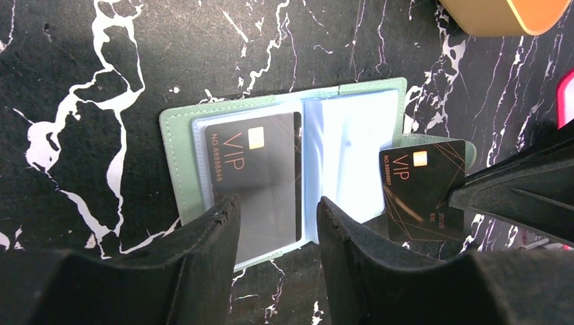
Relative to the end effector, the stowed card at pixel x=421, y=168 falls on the right.
